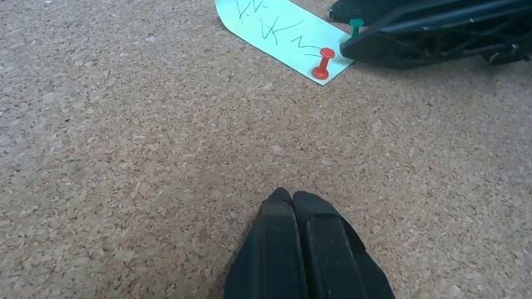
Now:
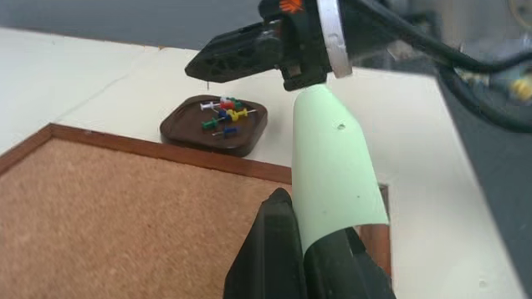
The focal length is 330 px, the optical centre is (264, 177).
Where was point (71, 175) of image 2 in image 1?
out of view
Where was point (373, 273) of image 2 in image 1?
on the gripper
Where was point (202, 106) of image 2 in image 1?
out of view
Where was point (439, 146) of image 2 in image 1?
out of view
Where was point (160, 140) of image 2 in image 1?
out of view
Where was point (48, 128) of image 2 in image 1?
out of view
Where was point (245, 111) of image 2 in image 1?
out of view
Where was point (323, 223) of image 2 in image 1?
moved
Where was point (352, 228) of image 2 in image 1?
on the gripper
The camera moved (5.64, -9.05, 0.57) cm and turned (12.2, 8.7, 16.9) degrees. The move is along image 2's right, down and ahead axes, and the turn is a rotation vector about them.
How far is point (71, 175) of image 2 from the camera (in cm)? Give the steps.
Same point in image 1: out of view, so can't triangulate
Estimated depth ≈ 24.3 cm
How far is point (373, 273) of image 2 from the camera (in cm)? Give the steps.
Same point in image 1: it moves with the camera, so can't triangulate
Estimated depth ≈ 6.2 cm
